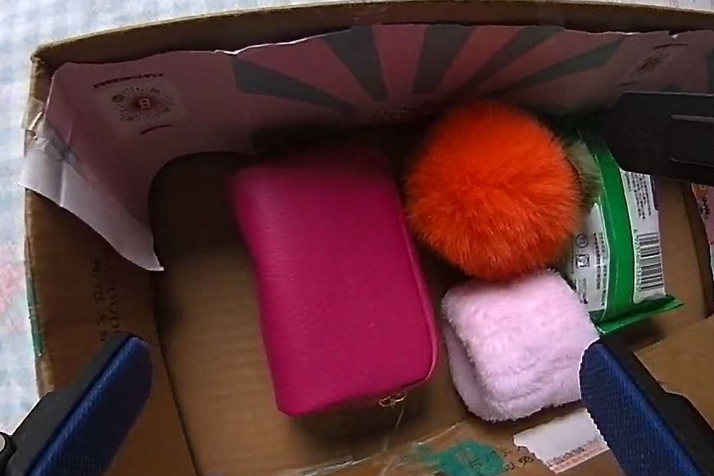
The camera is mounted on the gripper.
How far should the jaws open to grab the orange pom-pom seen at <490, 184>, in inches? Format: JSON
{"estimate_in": 2.7}
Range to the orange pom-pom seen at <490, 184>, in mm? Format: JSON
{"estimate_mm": 183}
